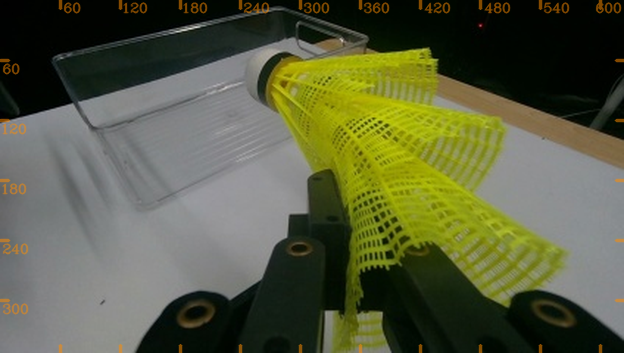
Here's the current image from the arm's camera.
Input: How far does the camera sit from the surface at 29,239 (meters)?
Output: 0.231 m
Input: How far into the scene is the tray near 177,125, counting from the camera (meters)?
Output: 0.232 m
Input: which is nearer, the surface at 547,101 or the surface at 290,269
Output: The surface at 290,269
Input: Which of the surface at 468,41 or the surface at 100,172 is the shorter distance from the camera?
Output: The surface at 100,172
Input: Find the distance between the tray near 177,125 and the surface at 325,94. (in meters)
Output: 0.152 m
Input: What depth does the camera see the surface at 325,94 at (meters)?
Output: 0.121 m
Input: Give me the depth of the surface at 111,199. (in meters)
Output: 0.260 m
